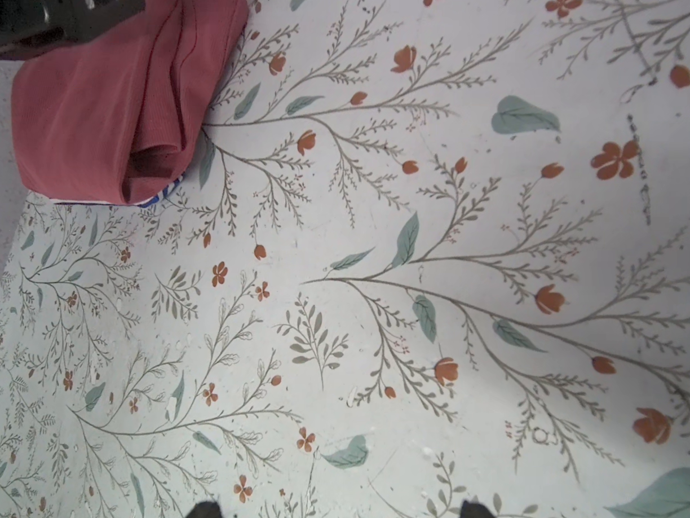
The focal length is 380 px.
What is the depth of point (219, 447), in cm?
24.5
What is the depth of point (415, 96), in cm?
21.3
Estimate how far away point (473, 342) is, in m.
0.175
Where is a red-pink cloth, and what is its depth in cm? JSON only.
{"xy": [109, 100], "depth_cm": 27.6}
